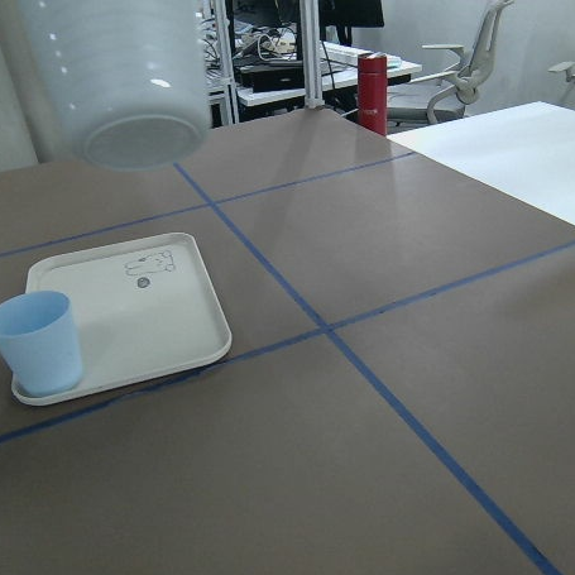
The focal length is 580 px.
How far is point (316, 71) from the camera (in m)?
1.305
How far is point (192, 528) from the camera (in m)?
0.437
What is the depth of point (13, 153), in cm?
166.5
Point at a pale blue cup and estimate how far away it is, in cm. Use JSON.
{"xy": [54, 365], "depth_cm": 55.5}
